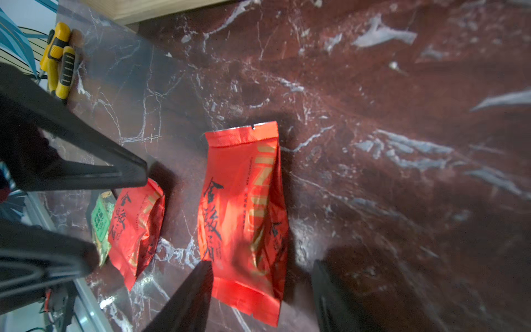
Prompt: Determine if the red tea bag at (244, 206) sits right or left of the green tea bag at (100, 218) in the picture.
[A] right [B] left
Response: A

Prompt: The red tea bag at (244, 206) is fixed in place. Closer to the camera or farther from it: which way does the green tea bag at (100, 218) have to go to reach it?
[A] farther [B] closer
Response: B

